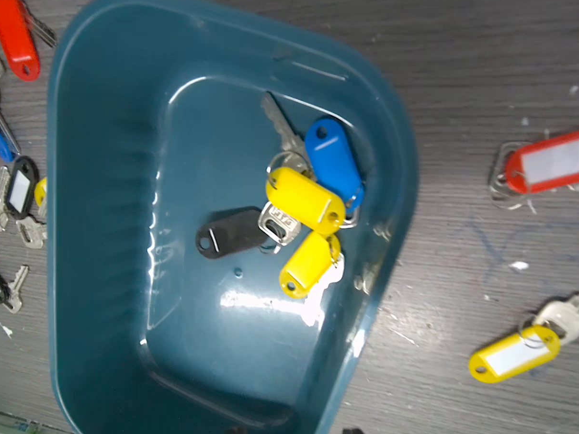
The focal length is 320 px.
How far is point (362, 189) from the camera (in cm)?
17.3
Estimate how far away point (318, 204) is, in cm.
17.0
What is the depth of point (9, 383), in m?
0.339
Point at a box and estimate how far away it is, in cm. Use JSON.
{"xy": [204, 343], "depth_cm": 23.9}
